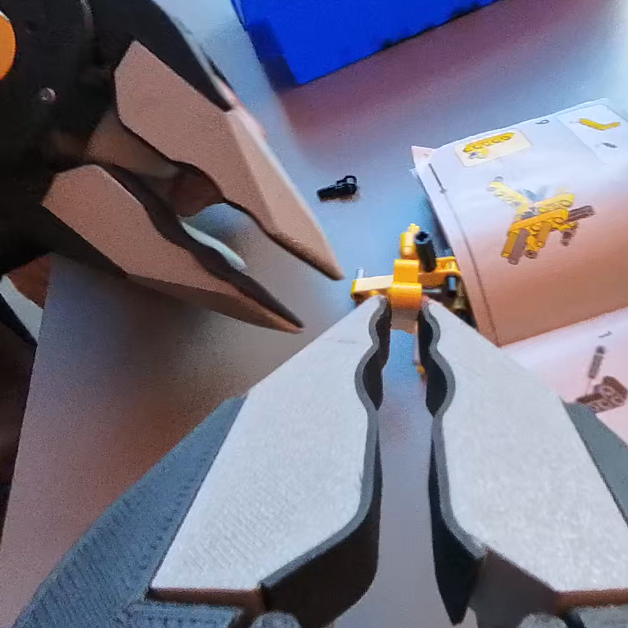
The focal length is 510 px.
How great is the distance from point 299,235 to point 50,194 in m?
0.095

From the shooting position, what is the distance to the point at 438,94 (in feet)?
1.083

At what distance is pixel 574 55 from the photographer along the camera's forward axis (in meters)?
0.305

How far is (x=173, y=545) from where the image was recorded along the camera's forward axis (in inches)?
2.82

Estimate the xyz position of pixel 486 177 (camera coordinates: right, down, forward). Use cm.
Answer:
(7.9, -6.0, 22.2)

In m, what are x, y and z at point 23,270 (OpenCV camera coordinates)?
(-0.553, -0.077, 1.162)

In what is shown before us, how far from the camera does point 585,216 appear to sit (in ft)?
0.621

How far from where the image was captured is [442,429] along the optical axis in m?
0.085

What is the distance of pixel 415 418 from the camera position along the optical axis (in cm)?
19.8

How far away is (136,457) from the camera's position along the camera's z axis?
239 mm

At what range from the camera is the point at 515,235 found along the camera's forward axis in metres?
0.196

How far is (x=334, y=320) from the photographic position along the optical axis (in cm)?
24.6

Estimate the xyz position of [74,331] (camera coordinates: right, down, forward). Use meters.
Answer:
(-0.125, 0.012, 0.311)
